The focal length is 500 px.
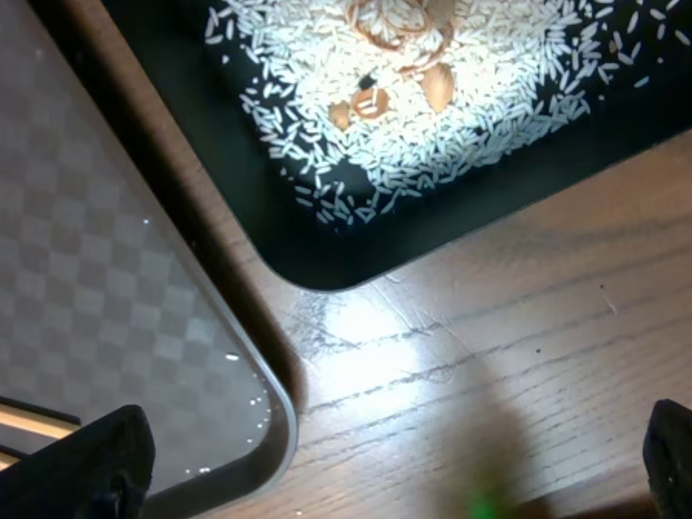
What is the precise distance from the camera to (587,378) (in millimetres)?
225

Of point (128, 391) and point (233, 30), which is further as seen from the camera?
point (128, 391)

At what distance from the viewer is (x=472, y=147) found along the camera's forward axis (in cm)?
19.1

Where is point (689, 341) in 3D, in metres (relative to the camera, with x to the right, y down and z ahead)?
(0.158, 0.037, 0.215)

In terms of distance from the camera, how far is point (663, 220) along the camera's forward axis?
19.8 centimetres

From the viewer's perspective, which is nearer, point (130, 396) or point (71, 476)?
point (71, 476)

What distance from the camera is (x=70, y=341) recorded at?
238 mm

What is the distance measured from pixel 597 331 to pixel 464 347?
6.0 centimetres

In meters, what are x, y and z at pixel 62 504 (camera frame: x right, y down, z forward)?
(-0.041, 0.036, 0.075)

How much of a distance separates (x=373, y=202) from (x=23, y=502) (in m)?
0.155

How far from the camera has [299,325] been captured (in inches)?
9.08

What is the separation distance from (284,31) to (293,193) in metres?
0.060

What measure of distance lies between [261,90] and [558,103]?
113 mm

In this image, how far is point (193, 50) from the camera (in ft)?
0.609

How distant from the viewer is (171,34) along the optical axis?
0.588 feet

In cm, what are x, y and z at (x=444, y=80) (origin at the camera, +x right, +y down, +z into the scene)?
(3.7, -6.6, 18.2)

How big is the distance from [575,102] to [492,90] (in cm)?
3.2

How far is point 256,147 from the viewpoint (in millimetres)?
199

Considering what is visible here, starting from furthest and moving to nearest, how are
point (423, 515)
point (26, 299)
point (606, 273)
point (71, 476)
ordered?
point (423, 515) > point (26, 299) > point (606, 273) > point (71, 476)

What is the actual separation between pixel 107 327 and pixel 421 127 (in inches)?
6.47

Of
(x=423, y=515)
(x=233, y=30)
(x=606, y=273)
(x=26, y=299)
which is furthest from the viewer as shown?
(x=423, y=515)

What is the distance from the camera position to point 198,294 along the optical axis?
225mm

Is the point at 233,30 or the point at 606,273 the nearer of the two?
the point at 233,30
